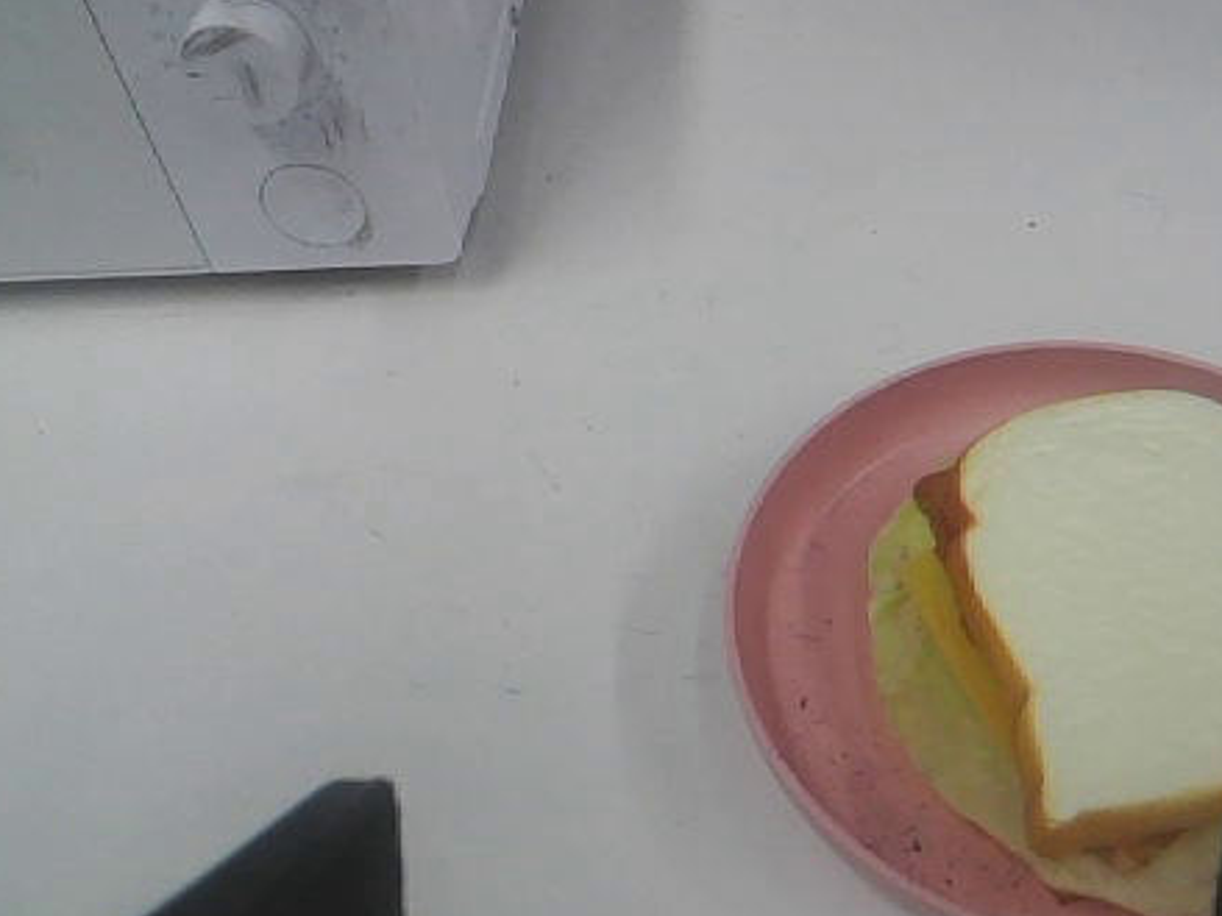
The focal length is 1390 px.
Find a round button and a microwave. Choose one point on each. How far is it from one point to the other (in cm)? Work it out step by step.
Round button: pixel (313, 204), depth ≈ 49.7 cm
Microwave: pixel (171, 87), depth ≈ 46.0 cm
Offset across the image ≈ 4.4 cm
Depth offset = 49.7 − 46.0 = 3.7 cm
Total distance = √(offset across the image² + depth offset²) = √(4.4² + 3.7²) = 5.7 cm
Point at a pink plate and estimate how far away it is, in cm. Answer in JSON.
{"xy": [800, 644], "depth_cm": 41.3}
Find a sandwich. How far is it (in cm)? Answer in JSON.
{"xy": [1123, 611], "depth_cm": 36.4}
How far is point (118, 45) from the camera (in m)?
0.448
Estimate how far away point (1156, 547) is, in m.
0.377
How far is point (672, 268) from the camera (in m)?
0.540
